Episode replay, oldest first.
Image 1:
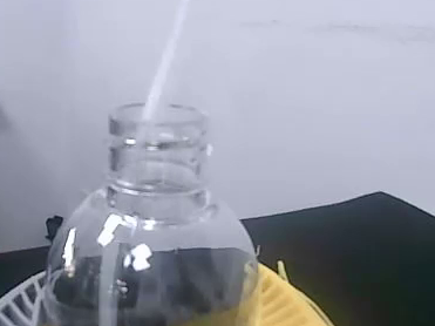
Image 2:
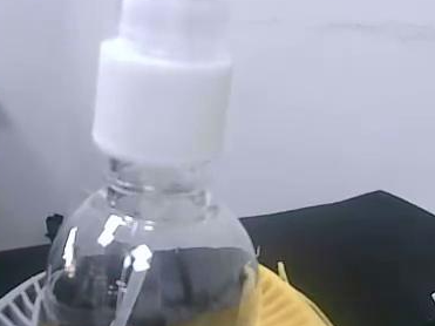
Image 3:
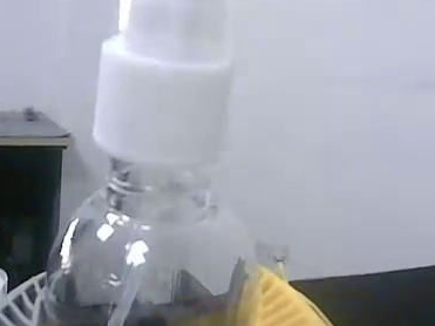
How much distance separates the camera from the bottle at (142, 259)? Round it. Estimated at 10 cm.
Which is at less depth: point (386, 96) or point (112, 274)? The closer one is point (112, 274).
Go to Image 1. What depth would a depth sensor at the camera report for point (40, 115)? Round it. Estimated at 168 cm.
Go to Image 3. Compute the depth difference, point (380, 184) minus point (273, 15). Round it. Looks like -22 cm.
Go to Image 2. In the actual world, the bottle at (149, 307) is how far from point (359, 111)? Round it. approx 77 cm
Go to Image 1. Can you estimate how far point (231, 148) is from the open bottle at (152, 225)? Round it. Around 95 cm.
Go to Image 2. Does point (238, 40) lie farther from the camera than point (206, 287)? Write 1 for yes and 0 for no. 1
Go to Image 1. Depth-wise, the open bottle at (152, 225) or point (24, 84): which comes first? The open bottle at (152, 225) is closer to the camera.
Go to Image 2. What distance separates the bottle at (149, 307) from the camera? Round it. 9 cm, roughly.
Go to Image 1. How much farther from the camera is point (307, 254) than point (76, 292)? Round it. About 44 cm further away.
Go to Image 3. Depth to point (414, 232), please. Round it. About 83 cm.
